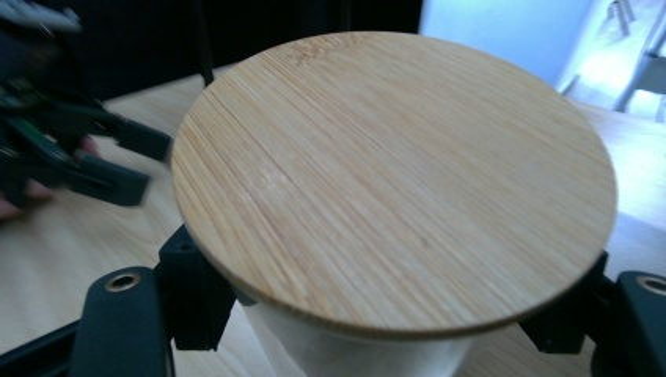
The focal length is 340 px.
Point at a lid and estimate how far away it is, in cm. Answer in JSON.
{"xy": [393, 179], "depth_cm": 7.3}
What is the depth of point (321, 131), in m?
0.083
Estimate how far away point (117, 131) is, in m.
0.268
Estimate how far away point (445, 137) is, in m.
0.082
